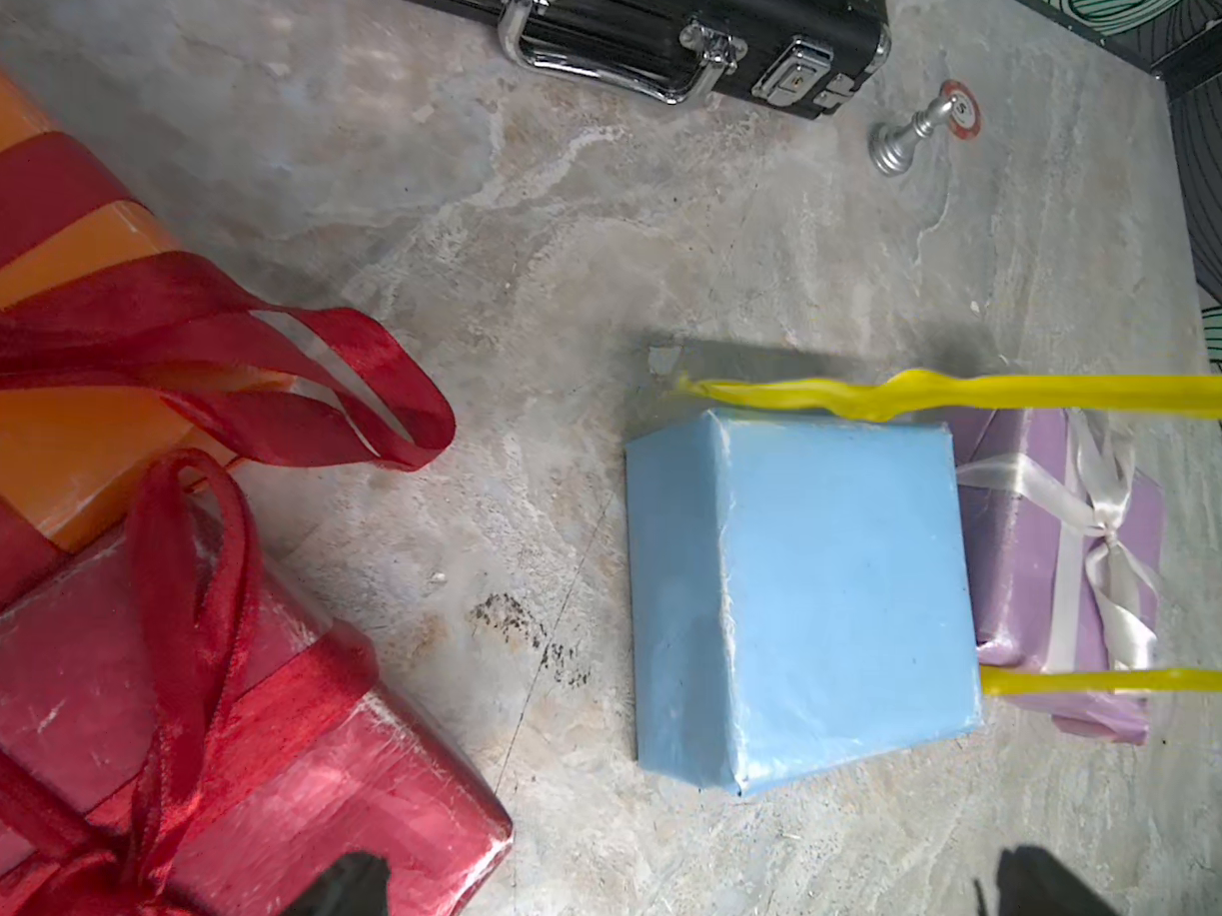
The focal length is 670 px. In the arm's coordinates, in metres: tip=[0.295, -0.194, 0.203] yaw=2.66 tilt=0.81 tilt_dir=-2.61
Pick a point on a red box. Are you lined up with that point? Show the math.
Red box: pixel (55, 761)
Spot straight below the gripper: (449, 717)
Offset right in the picture: about -0.099 m
Offset up in the picture: about 0.004 m
Picture right, in the arm's axes = (cos(yaw), sin(yaw)) = (cos(2.66), sin(2.66)) = (-0.886, 0.463)
Picture up, in the arm's axes = (-sin(yaw), cos(yaw)) = (-0.463, -0.886)
Move = offset right * picture right + offset up * picture up = -0.099 * (-0.886, 0.463) + 0.004 * (-0.463, -0.886) = (0.086, -0.049) m
Target = tip + move = (0.295, -0.194) + (0.086, -0.049) = (0.381, -0.243) m
Distance to move = sqrt(0.086^2 + (-0.049)^2) = 0.099 m
Lined up (within 0.02 m)? 0.099 >= 0.02, so no
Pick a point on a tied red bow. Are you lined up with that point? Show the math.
Tied red bow: pixel (160, 337)
Spot straight below the gripper: (449, 717)
Offset right in the picture: about -0.089 m
Offset up in the picture: about 0.100 m
Picture right, in the arm's axes = (cos(yaw), sin(yaw)) = (cos(2.66), sin(2.66)) = (-0.886, 0.463)
Picture up, in the arm's axes = (-sin(yaw), cos(yaw)) = (-0.463, -0.886)
Move = offset right * picture right + offset up * picture up = -0.089 * (-0.886, 0.463) + 0.100 * (-0.463, -0.886) = (0.033, -0.130) m
Target = tip + move = (0.295, -0.194) + (0.033, -0.130) = (0.328, -0.324) m
Distance to move = sqrt(0.033^2 + (-0.130)^2) = 0.134 m
Lined up (within 0.02 m)? 0.134 >= 0.02, so no
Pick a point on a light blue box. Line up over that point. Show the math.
Light blue box: pixel (804, 594)
Spot straight below the gripper: (449, 717)
Offset right in the picture: about 0.114 m
Offset up in the picture: about 0.044 m
Picture right, in the arm's axes = (cos(yaw), sin(yaw)) = (cos(2.66), sin(2.66)) = (-0.886, 0.463)
Picture up, in the arm's axes = (-sin(yaw), cos(yaw)) = (-0.463, -0.886)
Move = offset right * picture right + offset up * picture up = 0.114 * (-0.886, 0.463) + 0.044 * (-0.463, -0.886) = (-0.121, 0.014) m
Target = tip + move = (0.295, -0.194) + (-0.121, 0.014) = (0.174, -0.180) m
Distance to move = sqrt((-0.121)^2 + 0.014^2) = 0.122 m
Lined up to begin with (within 0.02 m)? 0.122 >= 0.02, so no
